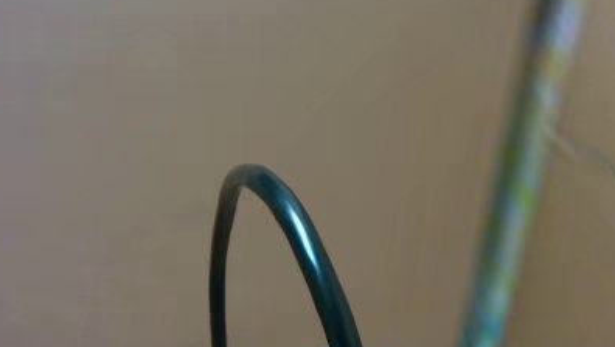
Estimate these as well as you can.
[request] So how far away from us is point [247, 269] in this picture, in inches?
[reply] 23.2in
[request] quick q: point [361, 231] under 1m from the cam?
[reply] yes
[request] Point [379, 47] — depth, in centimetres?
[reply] 51.1cm
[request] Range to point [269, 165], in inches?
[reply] 21.3in
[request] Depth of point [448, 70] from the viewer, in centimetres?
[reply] 53.7cm
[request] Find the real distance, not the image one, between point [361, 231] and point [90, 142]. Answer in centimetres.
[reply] 30.1cm
